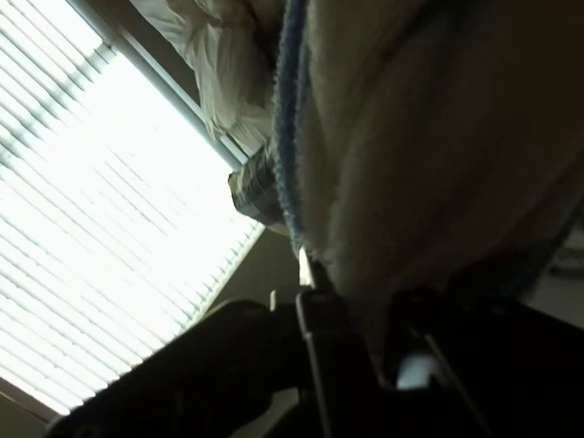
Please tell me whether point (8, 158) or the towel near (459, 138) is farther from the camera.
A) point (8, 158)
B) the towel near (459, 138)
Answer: A)
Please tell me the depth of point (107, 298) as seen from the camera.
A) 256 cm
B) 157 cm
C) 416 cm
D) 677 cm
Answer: B)
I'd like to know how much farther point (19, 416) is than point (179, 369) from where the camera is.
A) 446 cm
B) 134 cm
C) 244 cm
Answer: B)
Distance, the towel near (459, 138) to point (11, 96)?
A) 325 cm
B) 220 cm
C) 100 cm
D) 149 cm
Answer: D)
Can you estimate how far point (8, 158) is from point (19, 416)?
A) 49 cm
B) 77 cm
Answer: B)
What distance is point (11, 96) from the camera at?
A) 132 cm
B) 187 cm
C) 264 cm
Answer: A)
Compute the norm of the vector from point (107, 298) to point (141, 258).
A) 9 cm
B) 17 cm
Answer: B)
